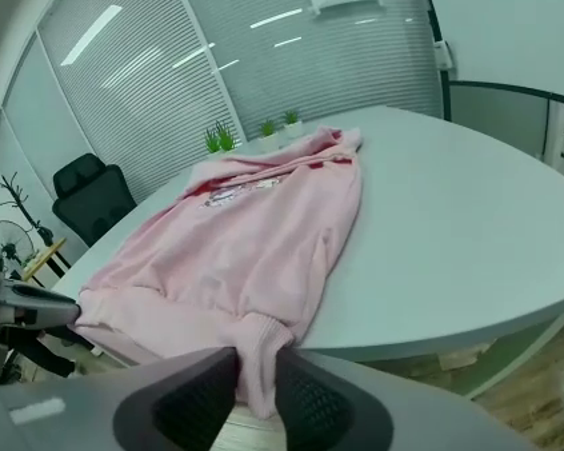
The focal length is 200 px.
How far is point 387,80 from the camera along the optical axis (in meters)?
0.84

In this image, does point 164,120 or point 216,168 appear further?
point 164,120

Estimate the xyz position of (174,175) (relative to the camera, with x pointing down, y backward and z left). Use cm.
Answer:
(-34.4, -120.7, 69.7)

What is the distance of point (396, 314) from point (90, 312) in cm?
28.4

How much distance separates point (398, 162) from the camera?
27.3 cm

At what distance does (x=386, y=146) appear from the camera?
1.127 ft

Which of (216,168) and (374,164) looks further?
(216,168)

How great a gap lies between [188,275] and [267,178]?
24.8cm

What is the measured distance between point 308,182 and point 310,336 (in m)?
0.19

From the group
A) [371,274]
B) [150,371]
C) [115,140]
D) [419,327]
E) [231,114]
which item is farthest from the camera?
[115,140]

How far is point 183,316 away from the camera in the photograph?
12.5cm

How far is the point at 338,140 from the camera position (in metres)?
0.34

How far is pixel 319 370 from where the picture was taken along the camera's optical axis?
0.241ft

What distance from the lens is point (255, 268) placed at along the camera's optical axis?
140 millimetres

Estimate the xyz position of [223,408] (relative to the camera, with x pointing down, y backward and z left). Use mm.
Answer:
(93, -75, 28)

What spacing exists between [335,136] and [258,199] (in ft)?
0.64

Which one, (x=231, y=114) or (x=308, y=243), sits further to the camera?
(x=231, y=114)

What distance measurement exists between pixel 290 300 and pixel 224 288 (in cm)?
4.8

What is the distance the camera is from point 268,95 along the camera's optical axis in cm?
93.9

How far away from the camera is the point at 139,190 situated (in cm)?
128.4

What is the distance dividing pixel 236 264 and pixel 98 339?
161 millimetres

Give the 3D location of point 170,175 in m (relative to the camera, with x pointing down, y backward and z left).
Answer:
(-0.347, -1.209, 0.728)

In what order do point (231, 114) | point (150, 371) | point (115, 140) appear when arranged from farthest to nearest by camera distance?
point (115, 140) → point (231, 114) → point (150, 371)
